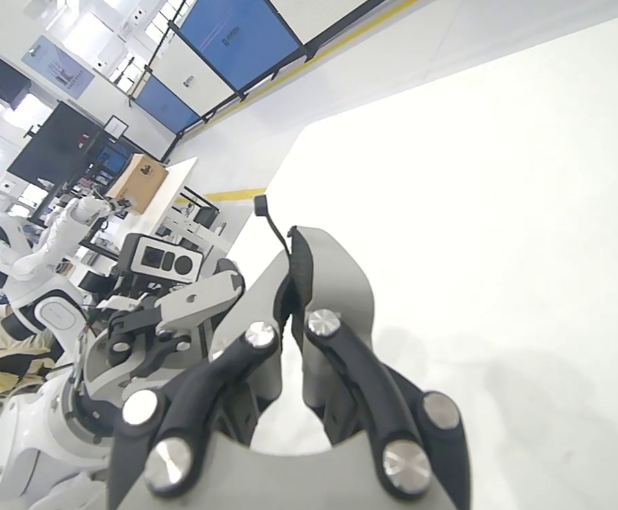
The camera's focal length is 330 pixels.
(1) Tell me if the spot at <428, 219> is nearer to the camera than 60 centimeters. (Y/N)
Solution: Y
(2) Along the viewing direction, how far away is the spot at <64, 145>? A rough figure will do.
Solution: About 385 centimeters.
(3) So how far away from us is the spot at <587, 128> in this picture? A rough figure will do.
Solution: 28 centimeters or so.
(4) Tell me the distance between the camera and the spot at <450, 192>. A rough figure will do.
Solution: Roughly 35 centimeters from the viewpoint.
